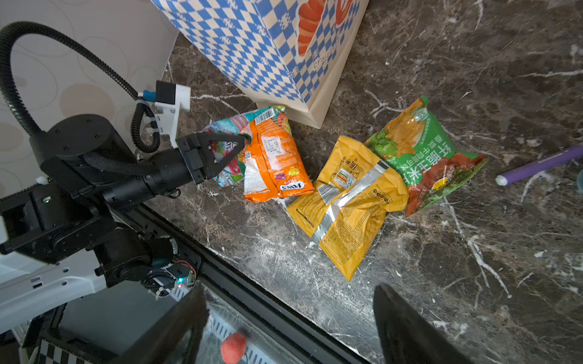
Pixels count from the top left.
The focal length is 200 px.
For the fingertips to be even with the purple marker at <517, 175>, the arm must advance 203 mm.
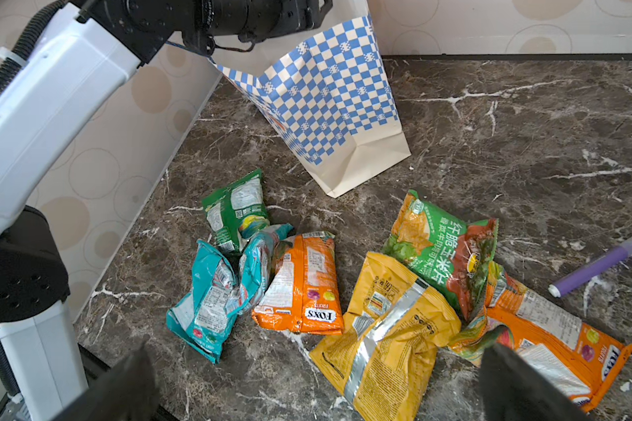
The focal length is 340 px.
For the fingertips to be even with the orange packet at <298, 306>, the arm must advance 285 mm.
